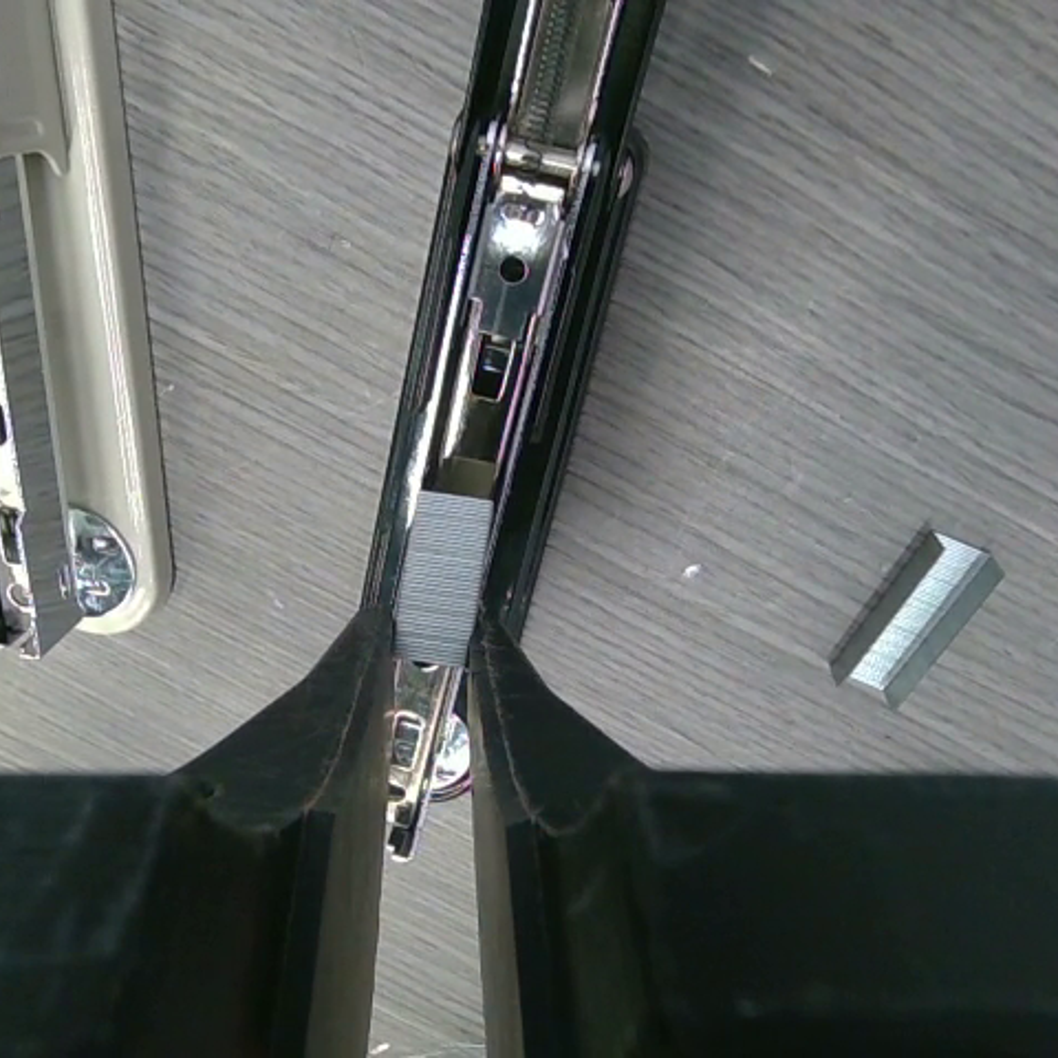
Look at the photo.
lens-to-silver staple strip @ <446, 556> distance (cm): 13.6
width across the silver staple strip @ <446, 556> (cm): 1.3
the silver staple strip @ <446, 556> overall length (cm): 2.7
